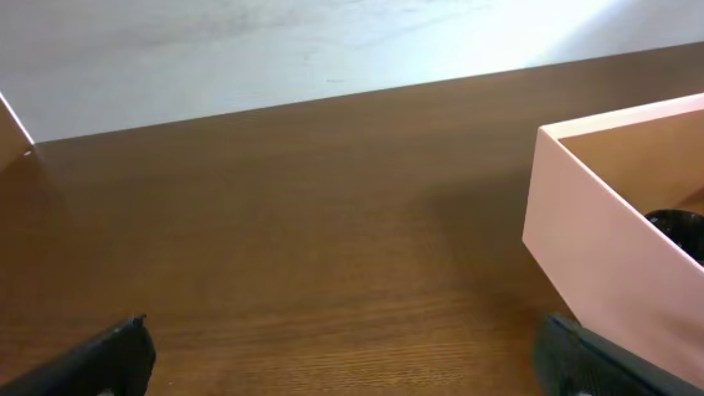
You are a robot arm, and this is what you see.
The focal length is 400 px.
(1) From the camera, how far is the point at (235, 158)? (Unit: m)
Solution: Around 0.513 meters
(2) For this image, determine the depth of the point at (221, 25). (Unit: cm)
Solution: Around 55.6 centimeters
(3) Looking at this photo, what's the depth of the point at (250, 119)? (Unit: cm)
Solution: Around 60.2 centimeters
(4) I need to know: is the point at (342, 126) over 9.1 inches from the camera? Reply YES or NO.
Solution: YES
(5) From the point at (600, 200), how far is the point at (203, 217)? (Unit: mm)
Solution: Around 355 millimeters
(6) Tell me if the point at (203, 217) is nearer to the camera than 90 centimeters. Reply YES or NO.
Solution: YES
